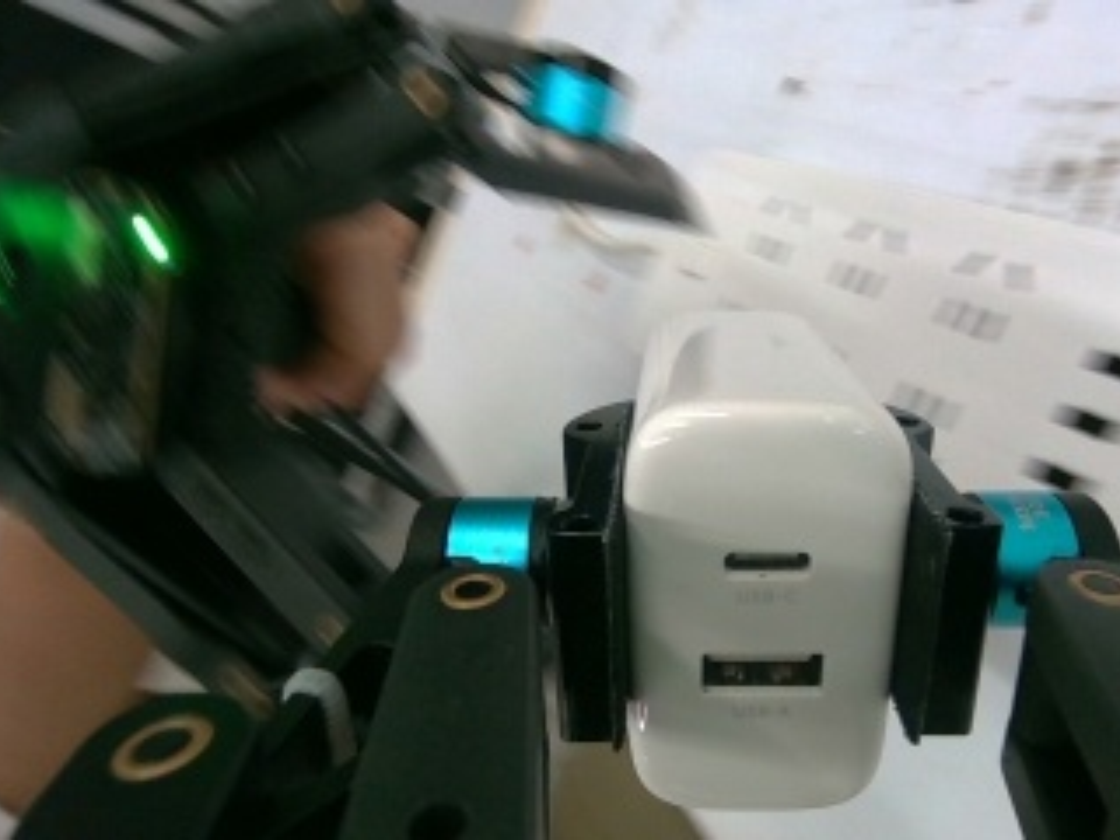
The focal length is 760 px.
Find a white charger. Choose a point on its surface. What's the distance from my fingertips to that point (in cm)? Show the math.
Where the fingertips would meet: pixel (720, 463), depth ≈ 11.2 cm
White charger: pixel (768, 453), depth ≈ 7.9 cm
Ahead = object depth - fingertip depth = 7.9 - 11.2 = -3.3 cm
Right of the fingertips ≈ 0.2 cm
Down from the fingertips ≈ -0.3 cm
Total distance = √(ahead² + right² + down²) = √((-3.3)² + 0.2² + (-0.3)²) = 3.3 cm
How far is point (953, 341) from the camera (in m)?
0.199
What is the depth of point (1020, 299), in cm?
18.9
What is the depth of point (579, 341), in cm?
38.9
